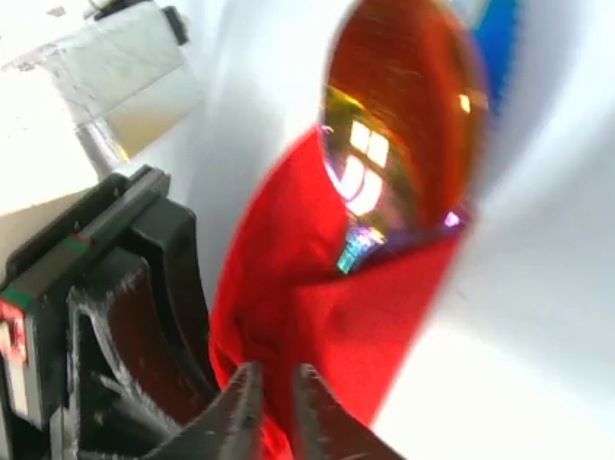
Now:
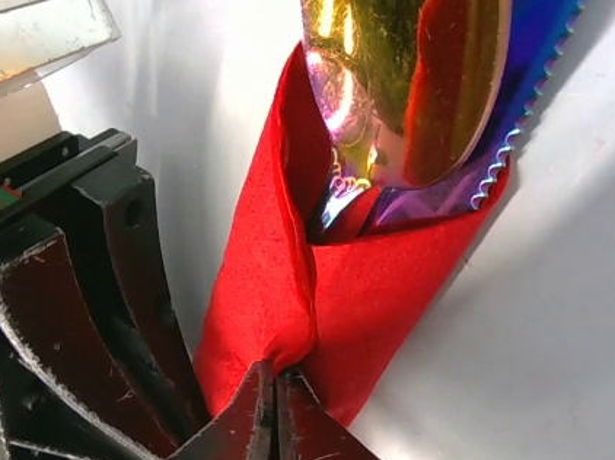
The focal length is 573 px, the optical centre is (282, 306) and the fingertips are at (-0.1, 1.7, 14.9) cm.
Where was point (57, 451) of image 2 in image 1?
[123, 458]
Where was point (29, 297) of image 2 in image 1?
[123, 321]
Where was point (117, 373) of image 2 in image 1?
[184, 382]
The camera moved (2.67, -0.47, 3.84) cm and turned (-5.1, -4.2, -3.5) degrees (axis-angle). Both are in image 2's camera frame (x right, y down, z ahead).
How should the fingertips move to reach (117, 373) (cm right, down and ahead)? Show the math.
Same point in image 1: (184, 382)
Lens distortion: small
Without the rotation = (184, 382) rotated by (5.1, 4.2, 3.5) degrees = (225, 325)
Shift in x = 225 − 117 = 108 px
Pixels from centre = 225 − 282 = -57 px
Depth = (focal length × move right − pixels from centre × move ahead) ÷ shift = (573 × 2.67 − (-57) × 3.84) ÷ 108 = (1529.91 − (-218.88)) ÷ 108 = 1748.79 ÷ 108 = 16.2 cm
Right of the camera = (x − centre x) × depth ÷ focal length = (117 − 282) × 16.2 ÷ 573 = -4.7 cm
Down from the camera = (y − centre y) × depth ÷ focal length = (373 − 306) × 16.2 ÷ 573 = 1.9 cm
Offset = (right, down, depth) − fingertips = (-4.7, 1.9, 16.2) − (-0.1, 1.7, 14.9) = (-4.6, 0.2, 1.3) cm
If I closed now, would that point be between the fingertips? maybe
